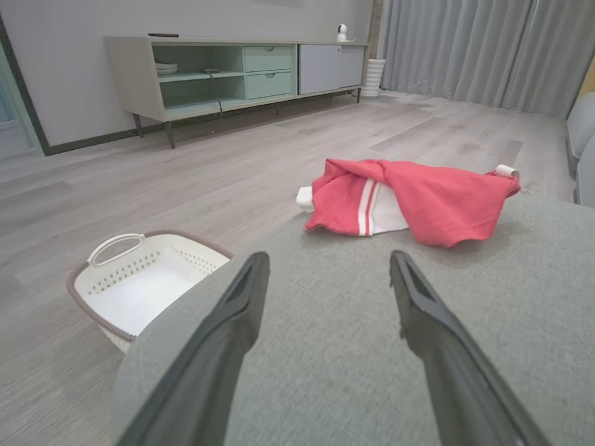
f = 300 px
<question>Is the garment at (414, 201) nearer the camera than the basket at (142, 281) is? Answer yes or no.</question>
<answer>yes</answer>
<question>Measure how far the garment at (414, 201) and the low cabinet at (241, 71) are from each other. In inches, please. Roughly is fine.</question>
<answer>73 in</answer>
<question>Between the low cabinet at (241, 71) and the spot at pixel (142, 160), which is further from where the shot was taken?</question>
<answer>the low cabinet at (241, 71)</answer>
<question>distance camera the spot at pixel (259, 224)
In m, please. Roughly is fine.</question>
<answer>1.05 m</answer>
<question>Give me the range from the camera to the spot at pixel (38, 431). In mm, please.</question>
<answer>504 mm</answer>
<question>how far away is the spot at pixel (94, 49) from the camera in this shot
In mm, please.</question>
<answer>1587 mm</answer>
